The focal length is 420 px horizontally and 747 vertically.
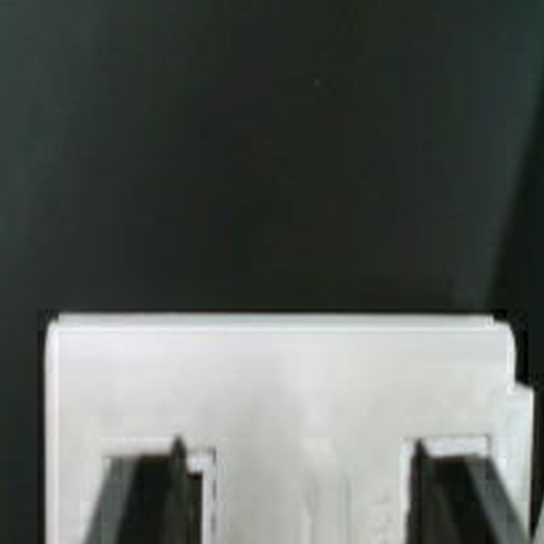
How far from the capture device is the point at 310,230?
0.117 metres

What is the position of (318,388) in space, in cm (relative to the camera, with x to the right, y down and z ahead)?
(1.2, 1.7, 11.1)

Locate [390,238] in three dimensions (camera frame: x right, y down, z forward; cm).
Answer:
(3.4, -0.5, 12.1)

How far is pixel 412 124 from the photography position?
0.393ft

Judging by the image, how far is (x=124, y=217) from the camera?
11.0 cm

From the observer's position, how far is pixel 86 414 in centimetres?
10.3

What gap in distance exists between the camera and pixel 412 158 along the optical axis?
120 millimetres

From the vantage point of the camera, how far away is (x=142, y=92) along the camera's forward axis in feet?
0.357

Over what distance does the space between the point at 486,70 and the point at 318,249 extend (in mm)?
58

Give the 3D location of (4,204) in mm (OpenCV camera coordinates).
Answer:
(-67, -10, 105)

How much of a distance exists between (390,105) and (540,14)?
4.9 cm

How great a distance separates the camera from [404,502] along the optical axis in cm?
11.6

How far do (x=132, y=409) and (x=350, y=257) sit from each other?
6.2 cm

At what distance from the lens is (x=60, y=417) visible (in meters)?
0.102

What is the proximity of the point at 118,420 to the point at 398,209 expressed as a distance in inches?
3.21

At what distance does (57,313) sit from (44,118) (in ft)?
0.091

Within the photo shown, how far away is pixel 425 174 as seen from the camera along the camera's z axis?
12.1cm

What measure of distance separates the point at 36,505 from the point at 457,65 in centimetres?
13.3
